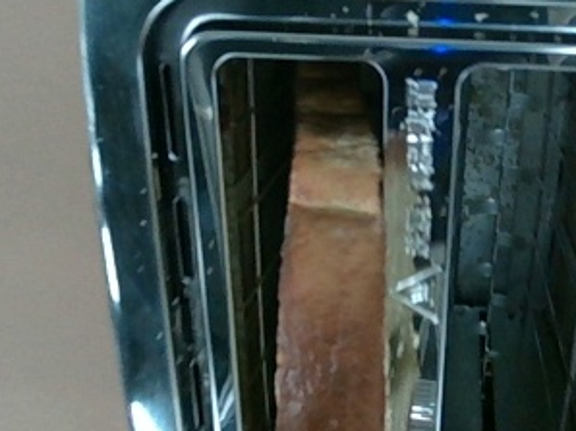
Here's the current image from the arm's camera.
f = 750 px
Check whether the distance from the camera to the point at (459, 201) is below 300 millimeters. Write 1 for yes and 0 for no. 1
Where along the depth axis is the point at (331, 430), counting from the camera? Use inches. about 5.2 inches
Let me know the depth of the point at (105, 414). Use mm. about 443 millimeters
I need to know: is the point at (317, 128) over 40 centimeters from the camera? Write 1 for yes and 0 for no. 0
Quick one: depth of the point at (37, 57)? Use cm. about 36.7 centimeters
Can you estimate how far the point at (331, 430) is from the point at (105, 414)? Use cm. about 33.9 centimeters
